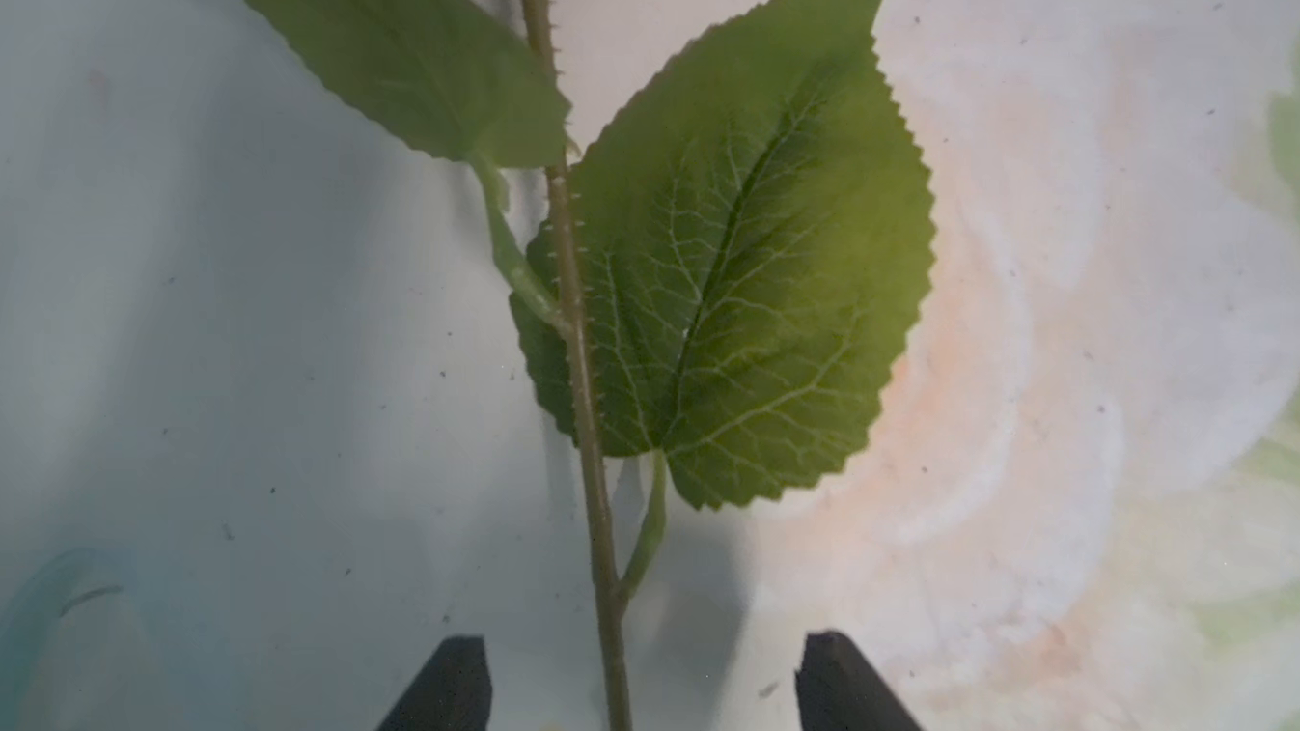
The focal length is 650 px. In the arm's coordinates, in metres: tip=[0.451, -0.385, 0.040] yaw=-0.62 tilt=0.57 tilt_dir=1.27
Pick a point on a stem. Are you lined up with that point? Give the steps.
Stem: pixel (658, 481)
Going straight down, the gripper lands at: (667, 581)
Error right in the image: about -0.001 m
Error up in the image: about 0.017 m
Image right, in the arm's axes = (cos(yaw), sin(yaw)) = (cos(-0.62), sin(-0.62)) = (0.814, -0.581)
Image up, in the arm's axes = (-sin(yaw), cos(yaw)) = (0.581, 0.814)
Move = error right * image right + error up * image up = -0.001 * (0.814, -0.581) + 0.017 * (0.581, 0.814) = (0.009, 0.014) m
Goal = tip + move = (0.451, -0.385) + (0.009, 0.014) = (0.460, -0.371) m
Distance to move = sqrt(0.009^2 + 0.014^2) = 0.017 m
Lined up (within 0.02 m)? 0.017 < 0.02, so yes
